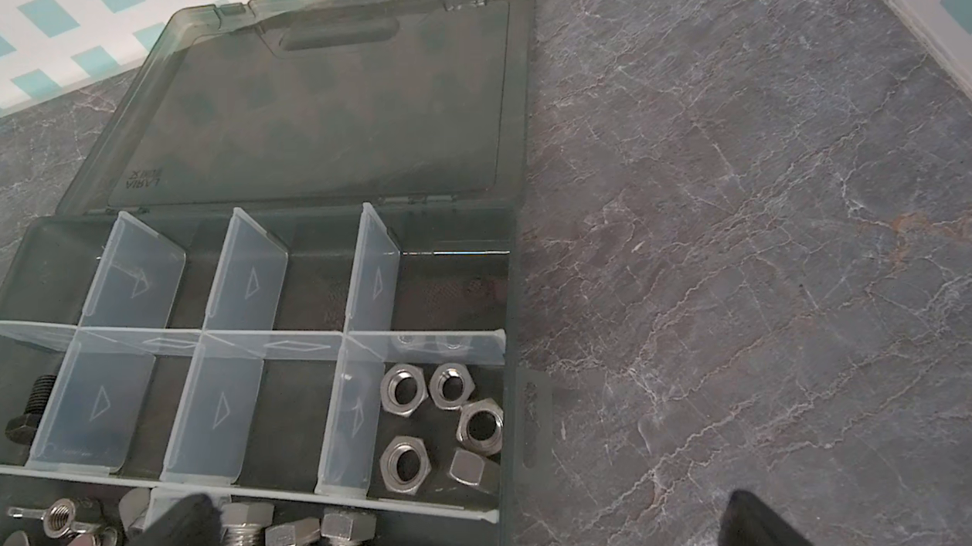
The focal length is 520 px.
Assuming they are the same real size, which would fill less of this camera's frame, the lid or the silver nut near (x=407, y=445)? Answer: the lid
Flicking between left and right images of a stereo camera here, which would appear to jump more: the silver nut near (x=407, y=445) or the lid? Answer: the silver nut
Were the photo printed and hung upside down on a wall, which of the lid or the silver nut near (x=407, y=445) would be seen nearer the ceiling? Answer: the silver nut
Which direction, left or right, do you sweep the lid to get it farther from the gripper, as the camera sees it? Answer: left
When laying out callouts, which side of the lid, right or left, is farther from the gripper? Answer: left
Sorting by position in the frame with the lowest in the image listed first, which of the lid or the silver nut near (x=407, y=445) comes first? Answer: the silver nut
